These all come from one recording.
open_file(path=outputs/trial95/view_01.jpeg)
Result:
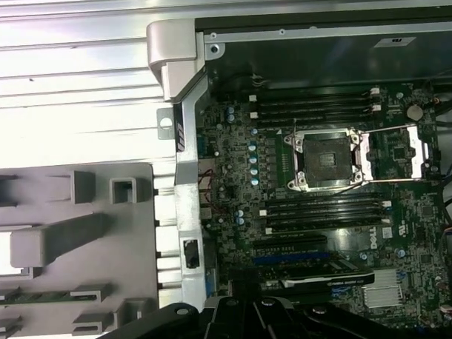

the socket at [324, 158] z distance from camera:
0.358 m.
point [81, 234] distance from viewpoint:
0.305 m.
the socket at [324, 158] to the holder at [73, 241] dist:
0.291 m.
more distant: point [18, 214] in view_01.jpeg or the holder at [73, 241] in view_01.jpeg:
Point [18, 214] in view_01.jpeg.
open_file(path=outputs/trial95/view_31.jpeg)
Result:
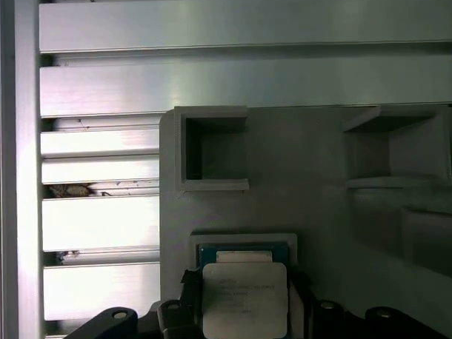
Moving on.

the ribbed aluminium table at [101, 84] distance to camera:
0.176 m.
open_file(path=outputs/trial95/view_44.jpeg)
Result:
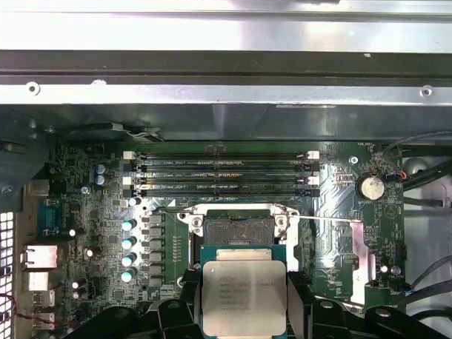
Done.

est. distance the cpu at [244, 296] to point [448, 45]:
0.301 m.
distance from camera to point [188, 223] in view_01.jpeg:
0.205 m.
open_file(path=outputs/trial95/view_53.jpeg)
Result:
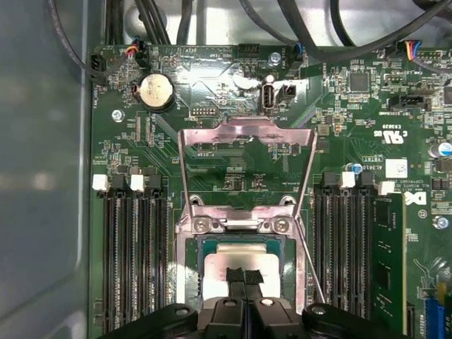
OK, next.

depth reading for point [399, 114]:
0.179 m.
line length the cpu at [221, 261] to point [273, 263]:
0.030 m.
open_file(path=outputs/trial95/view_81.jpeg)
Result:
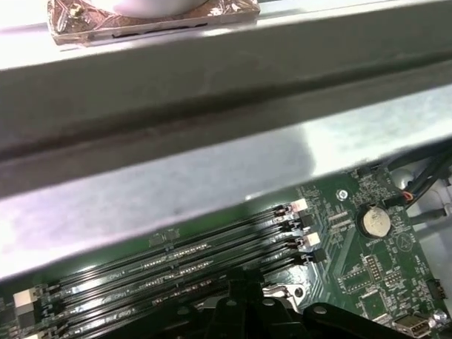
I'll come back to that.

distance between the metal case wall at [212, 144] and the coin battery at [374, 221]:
0.193 m.
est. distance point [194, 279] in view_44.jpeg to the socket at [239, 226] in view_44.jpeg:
0.111 m.
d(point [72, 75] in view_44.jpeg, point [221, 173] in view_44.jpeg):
0.161 m.
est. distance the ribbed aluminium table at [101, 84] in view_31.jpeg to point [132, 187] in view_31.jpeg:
0.065 m.
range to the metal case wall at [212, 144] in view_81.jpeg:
0.031 m.
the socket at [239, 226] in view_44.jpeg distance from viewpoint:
0.245 m.
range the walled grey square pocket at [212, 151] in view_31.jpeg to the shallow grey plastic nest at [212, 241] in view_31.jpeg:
0.051 m.
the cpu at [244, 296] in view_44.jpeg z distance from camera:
0.144 m.
